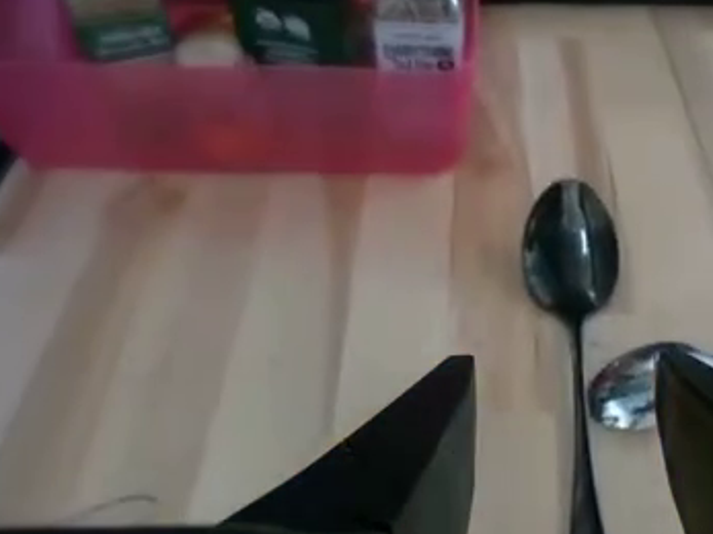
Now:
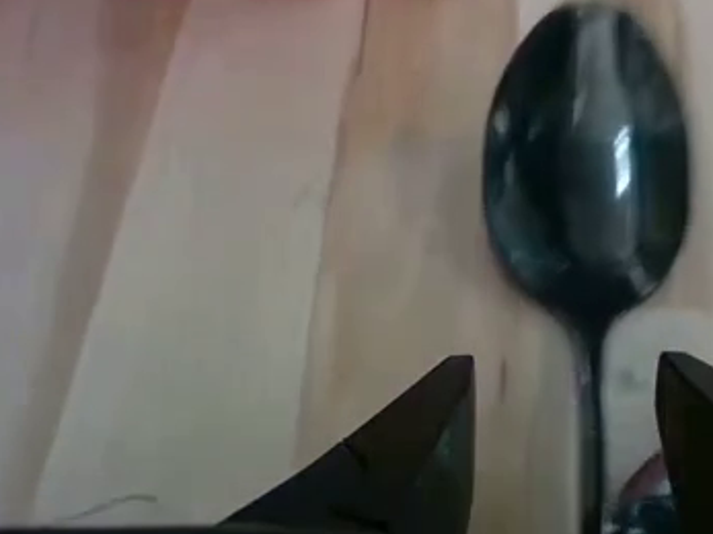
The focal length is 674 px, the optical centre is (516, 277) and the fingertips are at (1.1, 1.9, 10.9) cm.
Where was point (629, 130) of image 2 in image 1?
[586, 228]
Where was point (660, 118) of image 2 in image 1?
[599, 222]
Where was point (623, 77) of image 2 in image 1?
[583, 208]
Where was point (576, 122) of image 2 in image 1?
[563, 227]
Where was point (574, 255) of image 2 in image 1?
[565, 286]
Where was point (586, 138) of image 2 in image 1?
[568, 232]
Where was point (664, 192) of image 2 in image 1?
[604, 254]
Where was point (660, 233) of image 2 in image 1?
[603, 275]
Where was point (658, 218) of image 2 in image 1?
[602, 267]
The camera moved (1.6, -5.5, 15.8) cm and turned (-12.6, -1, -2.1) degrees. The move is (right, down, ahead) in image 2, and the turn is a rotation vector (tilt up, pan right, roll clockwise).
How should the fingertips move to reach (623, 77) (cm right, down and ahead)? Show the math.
Match in image 1: (583, 208)
Lens distortion: small, but the shift is too small to rely on once the turn is undone
Depth by eye ≈ 13.3 cm
Right of the camera = (x - centre x) * depth / focal length = (623 - 516) * 13.3 / 674 = 2.1 cm
Down from the camera = (y - centre y) * depth / focal length = (77 - 277) * 13.3 / 674 = -3.9 cm
Offset = (right, down, depth) - fingertips = (2.1, -3.9, 13.3) - (1.1, 1.9, 10.9) = (1.0, -5.8, 2.4) cm
Would closing now pinch that exact spot? no
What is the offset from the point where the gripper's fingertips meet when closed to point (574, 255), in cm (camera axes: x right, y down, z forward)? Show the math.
Match in image 1: (565, 286)
Lens distortion: small
Without the rotation = (565, 286) rotated by (12.6, 1, 2.1) degrees = (580, 138)
Shift in y = 138 - 255 = -117 px
Pixels from centre = 138 - 277 = -139 px
Depth = (focal length * move down - pixels from centre * move ahead) / shift = (674 * (-5.5) - (-139) * 15.8) / (-117) = (-3707 - (-2196.2)) / (-117) = -1510.8 / (-117) = 12.9 cm
Right of the camera = (x - centre x) * depth / focal length = (574 - 516) * 12.9 / 674 = 1.1 cm
Down from the camera = (y - centre y) * depth / focal length = (255 - 277) * 12.9 / 674 = -0.4 cm
Offset = (right, down, depth) - fingertips = (1.1, -0.4, 12.9) - (1.1, 1.9, 10.9) = (0.0, -2.3, 2.0) cm
Would closing now pinch that exact spot? no
